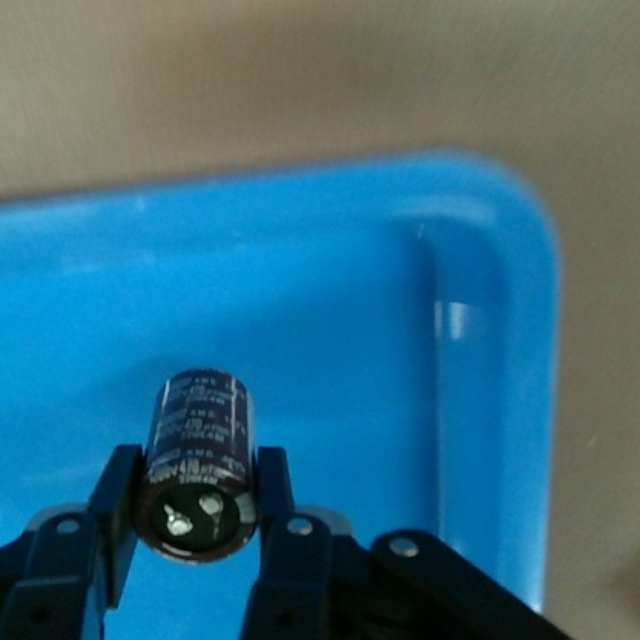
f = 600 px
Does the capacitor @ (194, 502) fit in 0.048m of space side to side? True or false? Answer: true
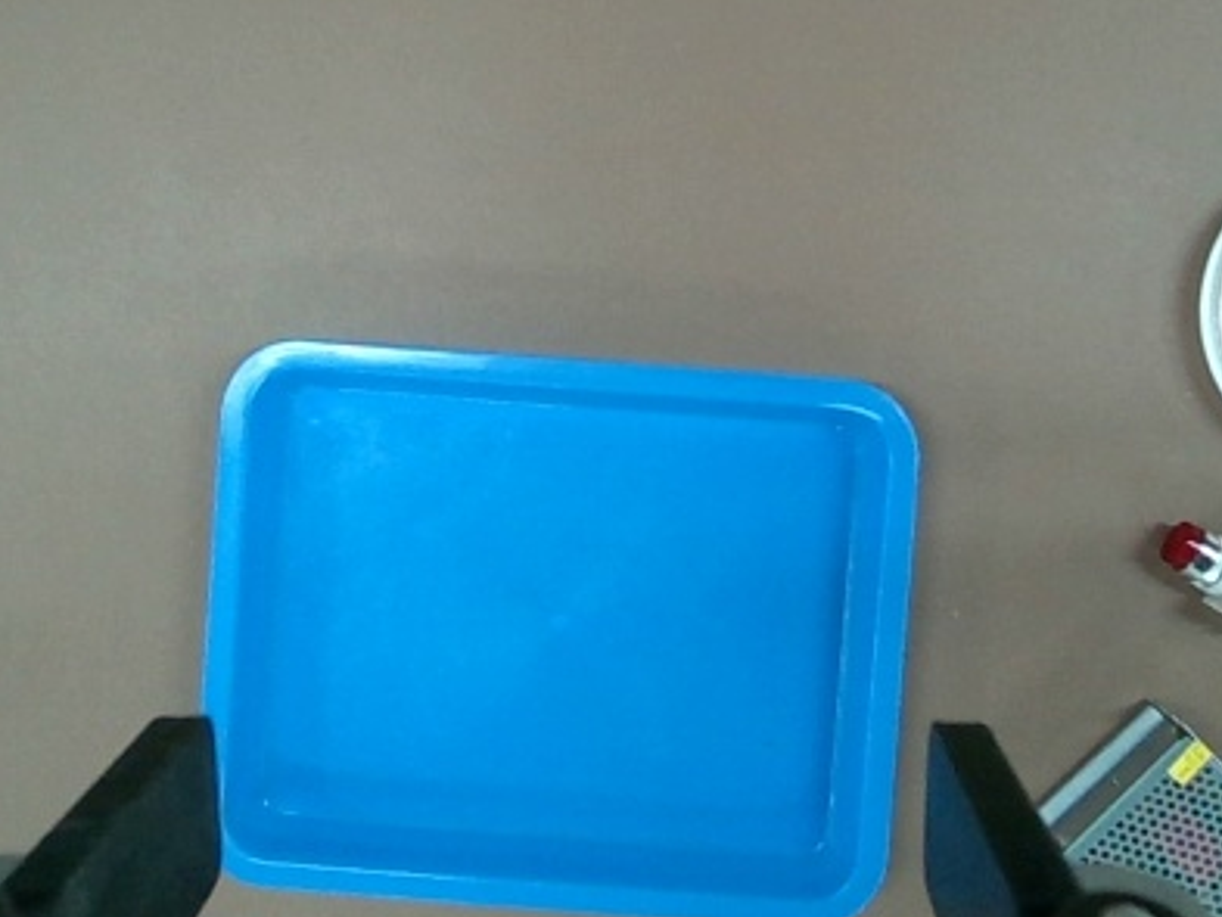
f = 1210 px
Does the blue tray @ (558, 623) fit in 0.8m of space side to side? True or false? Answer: true
